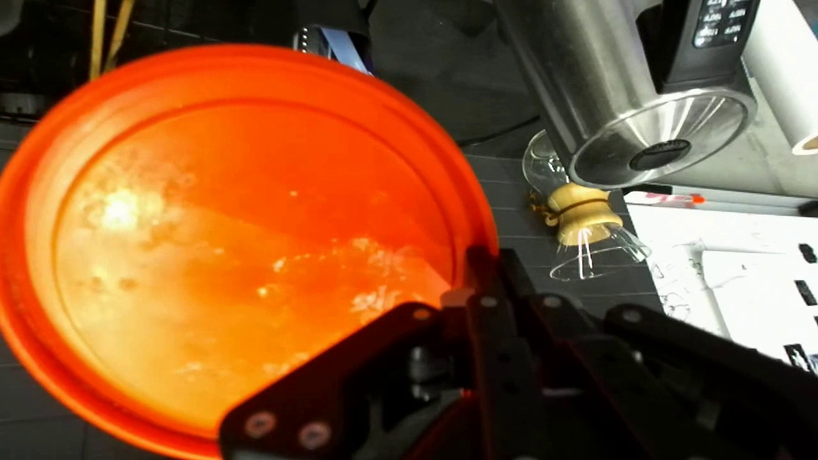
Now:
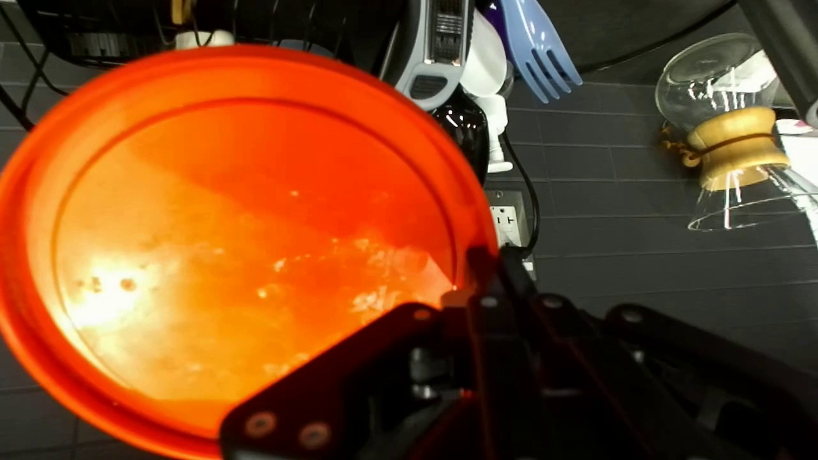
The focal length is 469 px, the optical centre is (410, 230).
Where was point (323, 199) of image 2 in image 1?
moved
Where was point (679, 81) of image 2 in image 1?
[540, 156]
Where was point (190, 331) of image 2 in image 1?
moved
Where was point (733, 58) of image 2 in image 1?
hidden
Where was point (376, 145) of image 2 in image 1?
moved
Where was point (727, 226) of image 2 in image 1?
[582, 276]
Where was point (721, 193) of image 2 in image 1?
[574, 248]
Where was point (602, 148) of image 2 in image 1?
hidden
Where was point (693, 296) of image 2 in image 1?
hidden
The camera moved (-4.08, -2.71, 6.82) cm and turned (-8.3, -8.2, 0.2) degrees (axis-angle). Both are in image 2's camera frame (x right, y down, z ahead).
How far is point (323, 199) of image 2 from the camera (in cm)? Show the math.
Same point in image 1: it moved, so can't triangulate
Depth ≈ 15.9 cm
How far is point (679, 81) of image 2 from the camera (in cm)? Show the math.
Same point in image 1: (540, 156)
Lens distortion: small
Corrected for the turn = (540, 156) rotated by (8.3, 8.2, -0.2) degrees = (622, 77)
Parallax in x = 622 − 679 = -57 px
Pixels from centre = 622 − 410 = 212 px
Depth = (focal length × move right − pixels from centre × move ahead) ÷ parallax = (469 × (-4.08) − 212 × 6.82) ÷ (-57) = (-1913.52 − 1445.84) ÷ (-57) = -3359.36 ÷ (-57) = 58.9 cm
